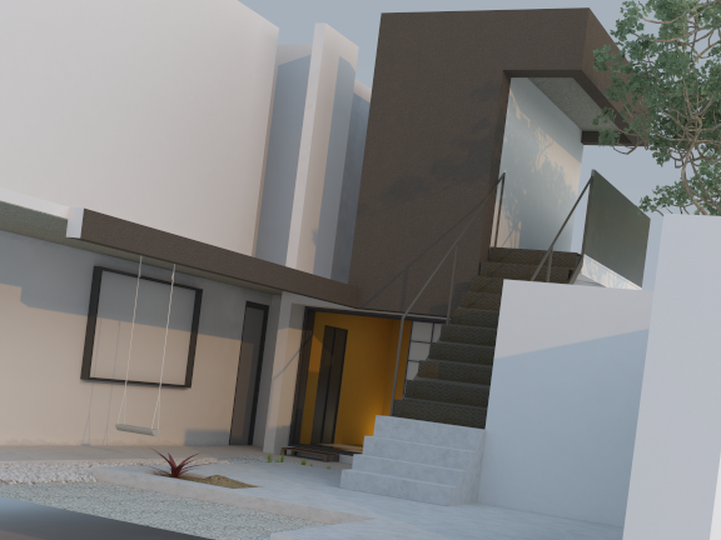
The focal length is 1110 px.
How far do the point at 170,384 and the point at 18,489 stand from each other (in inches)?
202

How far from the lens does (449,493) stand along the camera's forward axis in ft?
33.2

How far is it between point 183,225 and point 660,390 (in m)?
8.93

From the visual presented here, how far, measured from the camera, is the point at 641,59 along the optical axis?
12.3 meters

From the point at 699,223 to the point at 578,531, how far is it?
3.96 metres

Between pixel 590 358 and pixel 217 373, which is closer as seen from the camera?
pixel 590 358

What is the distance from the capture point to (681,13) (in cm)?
972

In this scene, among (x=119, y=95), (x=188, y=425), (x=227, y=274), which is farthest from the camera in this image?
(x=188, y=425)

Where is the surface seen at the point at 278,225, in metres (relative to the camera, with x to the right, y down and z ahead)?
(-1.17, -0.62, 16.17)

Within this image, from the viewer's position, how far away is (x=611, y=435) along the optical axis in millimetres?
10269

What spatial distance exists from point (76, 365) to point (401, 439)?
3.91 metres

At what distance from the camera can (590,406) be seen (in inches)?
410

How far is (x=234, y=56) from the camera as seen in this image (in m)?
14.9

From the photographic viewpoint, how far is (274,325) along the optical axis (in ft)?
52.3

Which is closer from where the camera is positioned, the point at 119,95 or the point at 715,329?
the point at 715,329

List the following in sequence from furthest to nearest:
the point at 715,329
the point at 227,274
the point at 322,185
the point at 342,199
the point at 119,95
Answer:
1. the point at 342,199
2. the point at 322,185
3. the point at 119,95
4. the point at 227,274
5. the point at 715,329

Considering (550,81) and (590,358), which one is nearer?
(590,358)

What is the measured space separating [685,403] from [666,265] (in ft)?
2.61

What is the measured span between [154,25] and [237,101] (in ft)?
6.06

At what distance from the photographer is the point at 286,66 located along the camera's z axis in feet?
54.1

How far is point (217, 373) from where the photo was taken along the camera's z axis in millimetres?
14922

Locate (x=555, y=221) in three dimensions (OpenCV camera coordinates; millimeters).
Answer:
(2805, -691, 15960)

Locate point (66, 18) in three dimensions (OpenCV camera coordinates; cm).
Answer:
(-306, -261, 1219)
